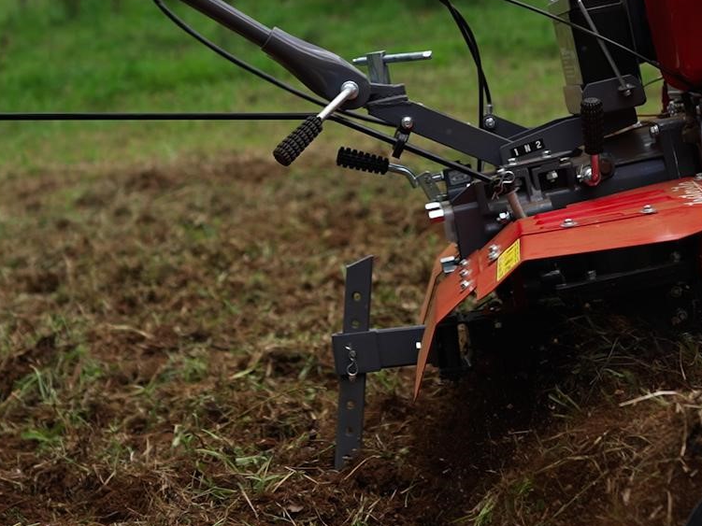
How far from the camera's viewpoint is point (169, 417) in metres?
3.97

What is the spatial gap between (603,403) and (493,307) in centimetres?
49

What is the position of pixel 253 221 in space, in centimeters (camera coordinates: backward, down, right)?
(-623, -19, -45)

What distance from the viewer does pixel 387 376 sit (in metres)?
4.11

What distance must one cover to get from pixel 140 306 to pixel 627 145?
96.2 inches

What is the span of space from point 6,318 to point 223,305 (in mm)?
820

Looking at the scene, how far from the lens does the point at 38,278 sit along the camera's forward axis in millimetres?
5529

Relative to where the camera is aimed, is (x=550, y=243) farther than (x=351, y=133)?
No

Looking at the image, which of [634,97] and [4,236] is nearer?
[634,97]

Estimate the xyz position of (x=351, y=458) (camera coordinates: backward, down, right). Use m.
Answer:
(-3.46, 0.50, 0.00)

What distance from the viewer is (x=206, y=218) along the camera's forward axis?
637 centimetres

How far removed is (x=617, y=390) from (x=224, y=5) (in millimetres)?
1348

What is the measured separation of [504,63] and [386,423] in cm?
799

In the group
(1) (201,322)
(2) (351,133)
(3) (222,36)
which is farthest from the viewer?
(3) (222,36)

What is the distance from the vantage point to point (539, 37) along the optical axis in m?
12.6

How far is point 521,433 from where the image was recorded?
3.14 m

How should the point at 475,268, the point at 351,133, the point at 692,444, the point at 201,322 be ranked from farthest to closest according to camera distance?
1. the point at 351,133
2. the point at 201,322
3. the point at 475,268
4. the point at 692,444

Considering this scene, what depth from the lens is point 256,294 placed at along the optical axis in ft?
16.8

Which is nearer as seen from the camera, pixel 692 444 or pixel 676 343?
pixel 692 444

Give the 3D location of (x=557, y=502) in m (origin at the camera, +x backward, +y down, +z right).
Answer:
(-2.82, 0.50, 0.43)

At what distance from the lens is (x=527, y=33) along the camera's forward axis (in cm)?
1291

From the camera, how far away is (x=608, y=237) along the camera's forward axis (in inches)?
109

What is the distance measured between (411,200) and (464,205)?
3204 mm
